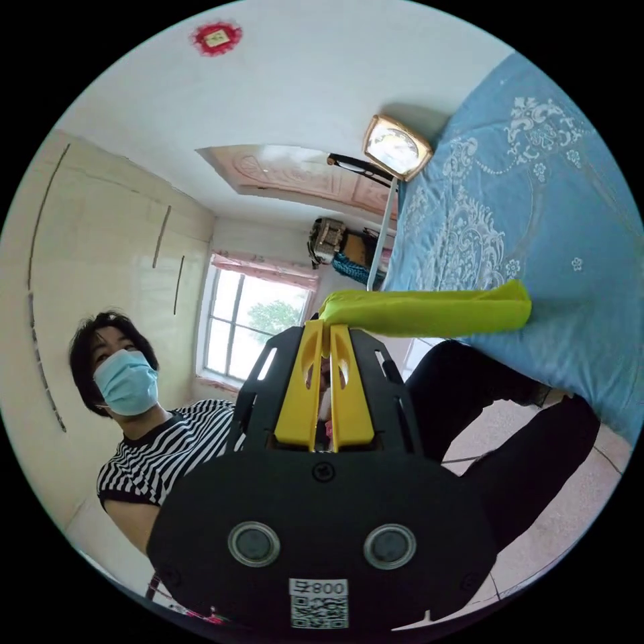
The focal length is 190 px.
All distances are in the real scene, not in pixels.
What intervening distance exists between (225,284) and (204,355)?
177.6 cm

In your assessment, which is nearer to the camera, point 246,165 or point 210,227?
point 246,165

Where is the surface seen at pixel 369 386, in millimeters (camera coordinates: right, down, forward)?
(19, 25, 77)

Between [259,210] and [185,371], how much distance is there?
11.982 ft

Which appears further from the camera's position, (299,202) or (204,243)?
(204,243)

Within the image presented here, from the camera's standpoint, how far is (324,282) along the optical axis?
361.4 centimetres

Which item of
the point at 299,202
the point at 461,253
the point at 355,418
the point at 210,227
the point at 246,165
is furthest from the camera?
the point at 210,227

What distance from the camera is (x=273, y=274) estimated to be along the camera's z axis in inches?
135.64

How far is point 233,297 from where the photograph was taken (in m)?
3.67

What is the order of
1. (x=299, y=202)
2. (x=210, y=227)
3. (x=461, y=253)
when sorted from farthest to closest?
(x=210, y=227) > (x=299, y=202) > (x=461, y=253)

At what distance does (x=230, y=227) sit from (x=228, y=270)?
89.6 cm

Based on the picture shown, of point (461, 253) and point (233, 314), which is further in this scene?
point (233, 314)

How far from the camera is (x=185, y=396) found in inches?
140.64

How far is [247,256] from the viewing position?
332.7cm

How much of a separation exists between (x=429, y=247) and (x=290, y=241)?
3095mm

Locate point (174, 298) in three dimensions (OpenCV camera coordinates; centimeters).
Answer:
(-267.9, -50.4, 270.1)

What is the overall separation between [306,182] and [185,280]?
274.9cm

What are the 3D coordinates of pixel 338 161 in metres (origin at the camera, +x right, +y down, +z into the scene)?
(0.104, -1.313, 1.148)

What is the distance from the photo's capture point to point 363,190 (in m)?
1.68

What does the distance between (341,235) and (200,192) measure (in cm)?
226.1

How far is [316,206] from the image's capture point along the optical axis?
7.190 feet

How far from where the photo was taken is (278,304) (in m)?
3.71

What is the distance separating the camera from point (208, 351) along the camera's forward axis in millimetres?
3949
